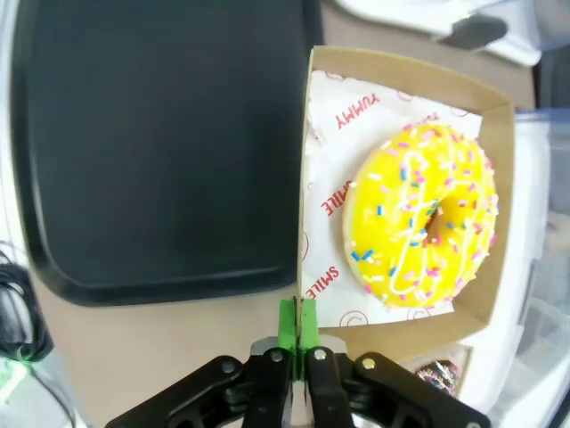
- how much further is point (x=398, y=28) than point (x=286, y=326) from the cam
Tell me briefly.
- It's 5.5in deeper.
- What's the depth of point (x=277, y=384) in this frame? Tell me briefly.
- Depth: 3.3in.
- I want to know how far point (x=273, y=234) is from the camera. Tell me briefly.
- 10.5in from the camera.
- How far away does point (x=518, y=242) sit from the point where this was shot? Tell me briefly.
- About 13.6in from the camera.
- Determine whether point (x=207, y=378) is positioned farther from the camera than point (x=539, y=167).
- no
